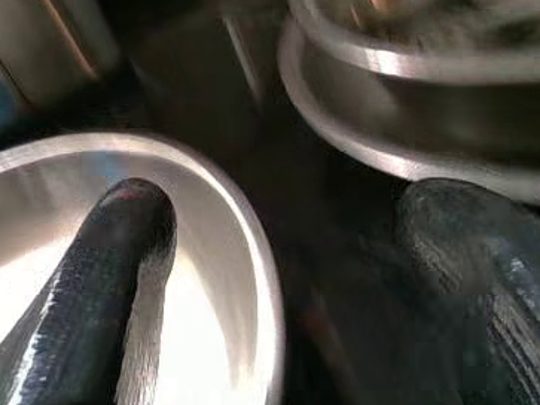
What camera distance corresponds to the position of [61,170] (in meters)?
0.186

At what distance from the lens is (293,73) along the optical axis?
179 millimetres

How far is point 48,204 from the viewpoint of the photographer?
0.633 feet

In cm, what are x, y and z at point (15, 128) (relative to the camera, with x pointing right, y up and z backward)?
(-13.0, 3.8, -28.8)

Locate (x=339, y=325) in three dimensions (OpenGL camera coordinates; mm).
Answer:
(17, -30, -149)

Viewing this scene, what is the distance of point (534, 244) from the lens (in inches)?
2.96

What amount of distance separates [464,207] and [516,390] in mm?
26

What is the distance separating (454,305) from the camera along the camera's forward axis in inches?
3.16

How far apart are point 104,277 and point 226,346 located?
8.3cm

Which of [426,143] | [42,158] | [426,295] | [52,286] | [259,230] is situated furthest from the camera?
[42,158]

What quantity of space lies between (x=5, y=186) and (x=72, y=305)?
0.144m

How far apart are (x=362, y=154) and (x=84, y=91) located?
0.197 m

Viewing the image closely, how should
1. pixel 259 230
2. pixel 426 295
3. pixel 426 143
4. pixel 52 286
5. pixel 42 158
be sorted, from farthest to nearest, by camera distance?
pixel 42 158
pixel 426 143
pixel 259 230
pixel 426 295
pixel 52 286

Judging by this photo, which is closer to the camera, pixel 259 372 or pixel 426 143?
pixel 259 372

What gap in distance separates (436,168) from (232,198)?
46mm

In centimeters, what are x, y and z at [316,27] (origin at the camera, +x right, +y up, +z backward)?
(1.2, 4.8, -16.0)

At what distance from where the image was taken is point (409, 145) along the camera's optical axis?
159mm

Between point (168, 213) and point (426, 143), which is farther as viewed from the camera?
point (426, 143)

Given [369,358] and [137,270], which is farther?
[369,358]

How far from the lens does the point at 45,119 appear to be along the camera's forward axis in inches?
11.38

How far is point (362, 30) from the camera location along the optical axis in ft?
0.602

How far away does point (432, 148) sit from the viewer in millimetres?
155

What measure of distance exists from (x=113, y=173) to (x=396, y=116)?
85mm
